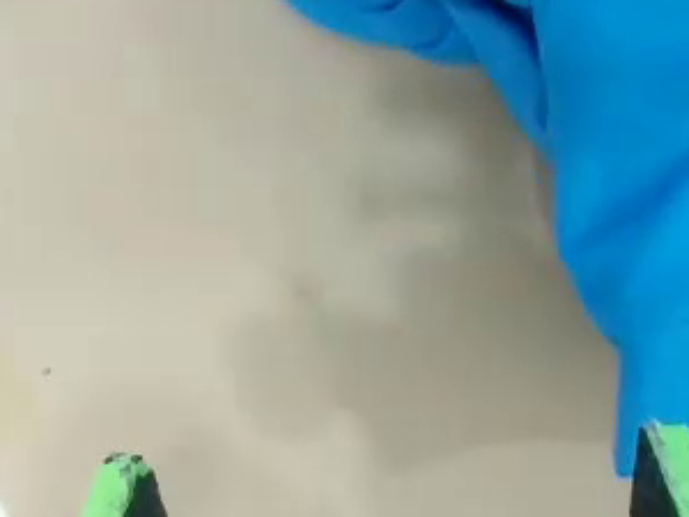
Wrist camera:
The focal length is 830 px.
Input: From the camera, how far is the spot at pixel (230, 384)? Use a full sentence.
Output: Measured from the camera, the spot at pixel (230, 384) is 30.0 cm away.
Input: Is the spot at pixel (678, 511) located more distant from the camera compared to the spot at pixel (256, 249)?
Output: No
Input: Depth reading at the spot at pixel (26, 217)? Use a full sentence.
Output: In this image, the depth of the spot at pixel (26, 217) is roughly 31.0 cm.
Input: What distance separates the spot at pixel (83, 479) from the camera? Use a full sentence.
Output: The distance from the camera to the spot at pixel (83, 479) is 31.4 cm.
